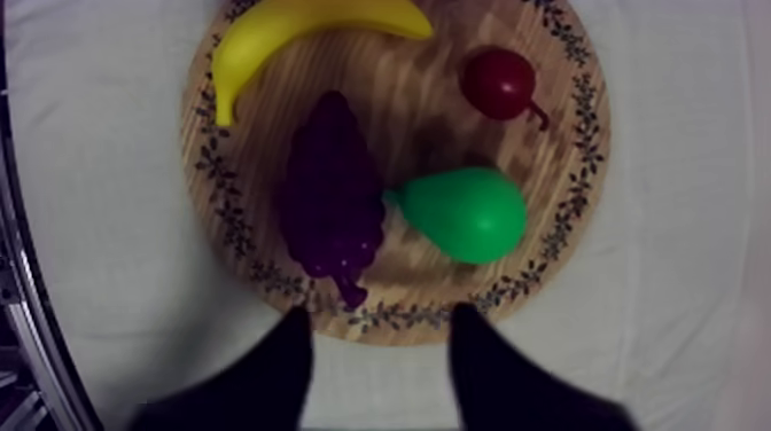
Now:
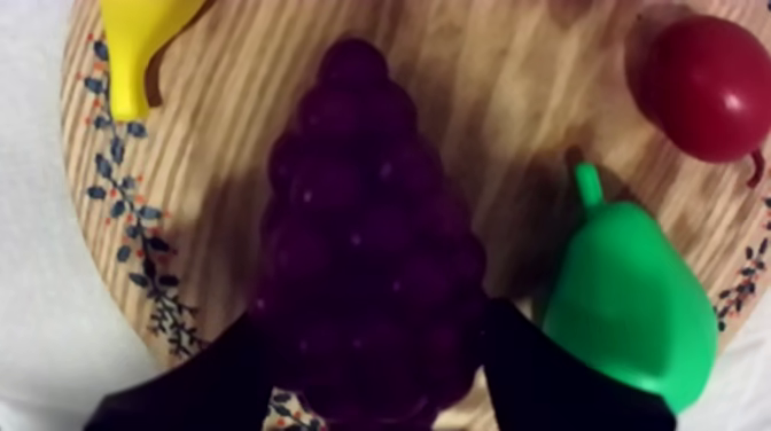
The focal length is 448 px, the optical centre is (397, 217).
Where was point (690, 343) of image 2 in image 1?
[497, 200]
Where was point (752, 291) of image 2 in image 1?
[585, 203]
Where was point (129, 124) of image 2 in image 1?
[220, 130]
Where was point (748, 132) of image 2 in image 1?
[519, 99]
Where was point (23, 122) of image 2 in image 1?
[149, 134]
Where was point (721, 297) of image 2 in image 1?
[560, 207]
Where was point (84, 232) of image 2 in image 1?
[190, 189]
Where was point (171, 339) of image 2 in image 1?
[236, 247]
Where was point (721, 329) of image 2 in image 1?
[568, 230]
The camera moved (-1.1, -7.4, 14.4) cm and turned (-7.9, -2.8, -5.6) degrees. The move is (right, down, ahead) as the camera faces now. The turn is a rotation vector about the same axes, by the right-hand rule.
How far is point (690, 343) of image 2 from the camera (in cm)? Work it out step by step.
Same point in image 1: (497, 200)
Lens distortion: too large to triangulate
Depth ≈ 10.3 cm
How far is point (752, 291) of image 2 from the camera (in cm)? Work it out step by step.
Same point in image 1: (585, 203)
Lens distortion: too large to triangulate
Depth ≈ 16.4 cm
